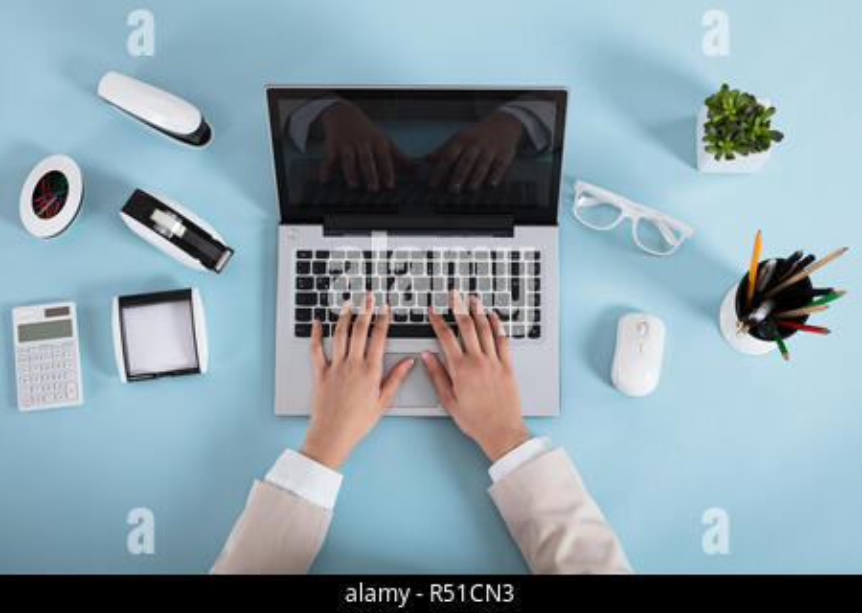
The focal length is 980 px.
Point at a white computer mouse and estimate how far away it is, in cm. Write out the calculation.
Position in the image: (638, 353)
Edges: (633, 395), (642, 313)
Size in pixels = √((642 - 633)² + (395 - 313)²) = 82 px
True size ≈ 9.5 cm
Distance = focal length × true size / size in pixels = 980 × 9.5 / 82 = 113.5 cm
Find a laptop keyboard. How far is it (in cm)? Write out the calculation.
Position in the image: (420, 286)
Edges: (295, 286), (541, 288)
Size in pixels = √((541 - 295)² + (288 - 286)²) = 246 px
True size ≈ 28.7 cm
Distance = focal length × true size / size in pixels = 980 × 28.7 / 246 = 114.3 cm
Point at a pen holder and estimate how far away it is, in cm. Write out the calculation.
Position in the image: (751, 336)
Edges: (723, 334), (813, 286)
Size in pixels = √((813 - 723)² + (334 - 286)²) = 102 px
True size ≈ 11.8 cm
Distance = focal length × true size / size in pixels = 980 × 11.8 / 102 = 113.4 cm
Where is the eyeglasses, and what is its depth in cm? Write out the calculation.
Position in the image: (621, 209)
Edges: (575, 196), (682, 242)
Size in pixels = √((682 - 575)² + (242 - 196)²) = 116 px
True size ≈ 14.1 cm
Distance = focal length × true size / size in pixels = 980 × 14.1 / 116 = 119.1 cm
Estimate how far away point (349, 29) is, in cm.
121.5
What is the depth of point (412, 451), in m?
1.136
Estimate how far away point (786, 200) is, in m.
1.180
